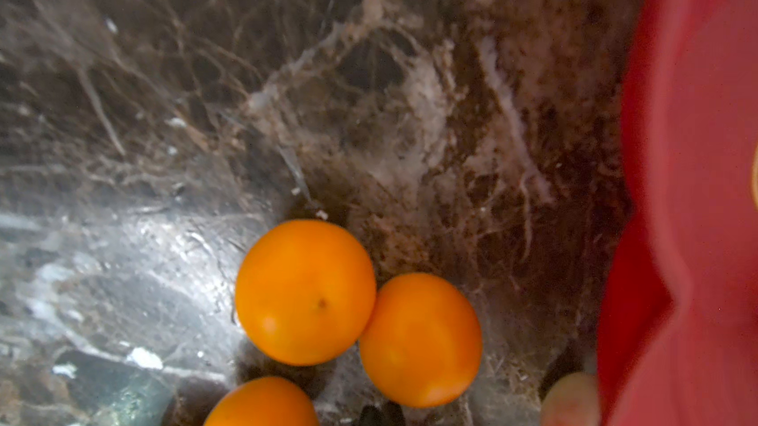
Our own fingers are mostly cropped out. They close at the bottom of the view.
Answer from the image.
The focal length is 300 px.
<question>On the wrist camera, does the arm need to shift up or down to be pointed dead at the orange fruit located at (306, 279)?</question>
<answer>Up.</answer>
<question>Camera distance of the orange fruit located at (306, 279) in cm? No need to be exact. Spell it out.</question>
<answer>Six centimetres.</answer>
